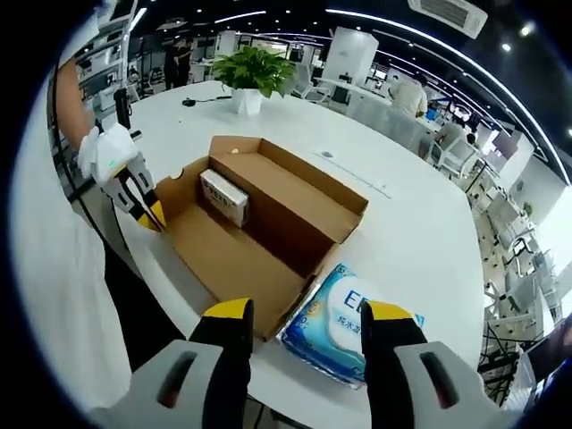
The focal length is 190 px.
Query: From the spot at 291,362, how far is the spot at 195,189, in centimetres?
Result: 35.3 cm
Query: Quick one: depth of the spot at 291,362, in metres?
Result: 0.212 m
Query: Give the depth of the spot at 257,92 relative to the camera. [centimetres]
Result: 66.5 cm
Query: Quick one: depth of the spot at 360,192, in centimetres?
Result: 49.8 cm
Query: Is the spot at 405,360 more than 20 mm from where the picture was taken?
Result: yes
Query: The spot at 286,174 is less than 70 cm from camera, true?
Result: yes
